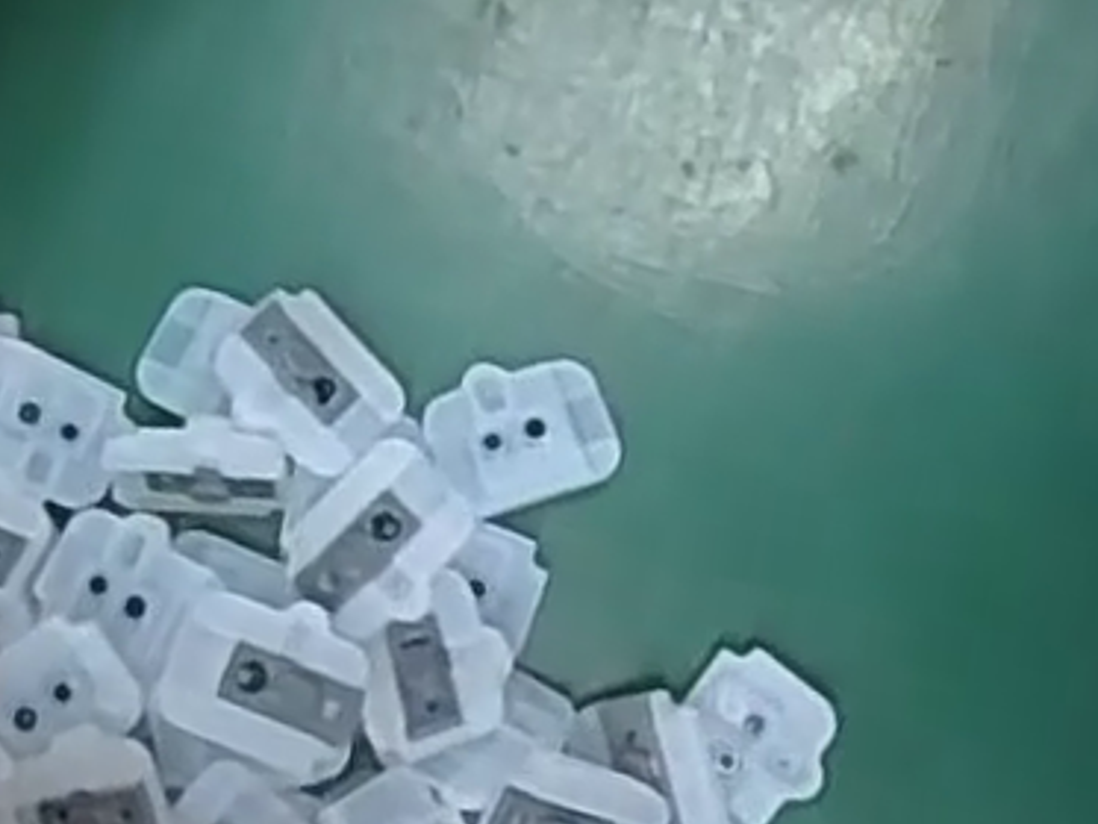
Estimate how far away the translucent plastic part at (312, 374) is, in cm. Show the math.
Edges: (236, 306), (369, 450)
True size ≈ 2.3 cm
Size in the image = √((369 − 236)² + (450 − 306)²) = 196 px
Focal length ≈ 1870 px
Depth = focal length × true size ÷ size in the image = 1870 × 2.3 ÷ 196 = 21.9 cm
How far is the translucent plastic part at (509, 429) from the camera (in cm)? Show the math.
Edges: (421, 438), (619, 438)
True size ≈ 2.4 cm
Size in the image = 619 − 421 = 198 px
Depth = focal length × true size ÷ size in the image = 1870 × 2.4 ÷ 198 = 22.7 cm
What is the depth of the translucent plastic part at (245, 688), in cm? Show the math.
Edges: (170, 644), (362, 725)
True size ≈ 2.3 cm
Size in the image = √((362 − 170)² + (725 − 644)²) = 208 px
Depth = focal length × true size ÷ size in the image = 1870 × 2.3 ÷ 208 = 20.7 cm
